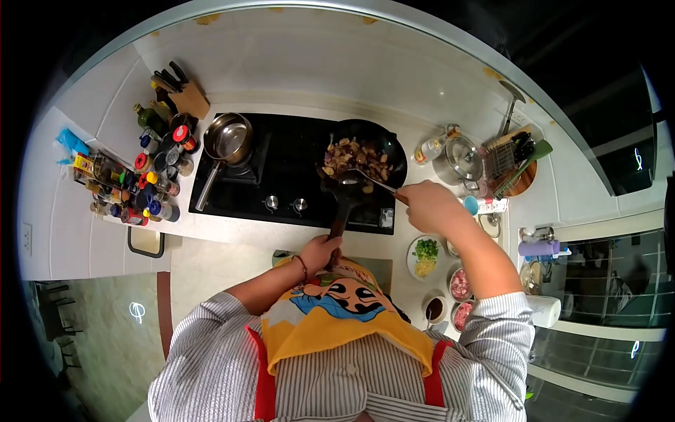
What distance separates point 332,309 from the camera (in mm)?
305

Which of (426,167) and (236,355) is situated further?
(426,167)

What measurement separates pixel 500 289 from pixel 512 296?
0.105ft

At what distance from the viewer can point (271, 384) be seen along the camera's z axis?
0.556 feet

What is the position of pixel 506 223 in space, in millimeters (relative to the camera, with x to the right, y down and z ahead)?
(809, -13, 924)

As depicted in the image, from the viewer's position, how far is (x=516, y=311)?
26.4 cm

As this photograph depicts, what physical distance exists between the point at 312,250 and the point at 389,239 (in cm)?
42.9

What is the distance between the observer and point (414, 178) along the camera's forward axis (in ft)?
2.93

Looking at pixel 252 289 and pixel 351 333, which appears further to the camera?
pixel 252 289

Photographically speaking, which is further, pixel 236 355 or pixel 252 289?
pixel 252 289

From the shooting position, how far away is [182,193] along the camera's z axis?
0.66 m

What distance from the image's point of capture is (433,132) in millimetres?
905

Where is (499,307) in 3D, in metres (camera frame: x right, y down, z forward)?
(0.249, 0.137, 0.283)

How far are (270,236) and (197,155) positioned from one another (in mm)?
459

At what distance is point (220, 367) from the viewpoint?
177mm

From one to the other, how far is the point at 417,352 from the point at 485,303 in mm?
192

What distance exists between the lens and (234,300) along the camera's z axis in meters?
0.36

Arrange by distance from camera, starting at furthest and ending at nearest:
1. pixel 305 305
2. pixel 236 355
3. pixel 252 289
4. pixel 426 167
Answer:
pixel 426 167
pixel 252 289
pixel 305 305
pixel 236 355

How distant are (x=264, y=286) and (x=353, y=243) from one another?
0.49 meters

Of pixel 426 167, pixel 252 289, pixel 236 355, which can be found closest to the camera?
pixel 236 355

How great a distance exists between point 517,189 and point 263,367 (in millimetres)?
1088

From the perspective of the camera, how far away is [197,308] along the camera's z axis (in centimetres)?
30.3

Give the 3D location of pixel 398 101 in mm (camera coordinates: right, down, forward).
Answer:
(208, -542, 825)
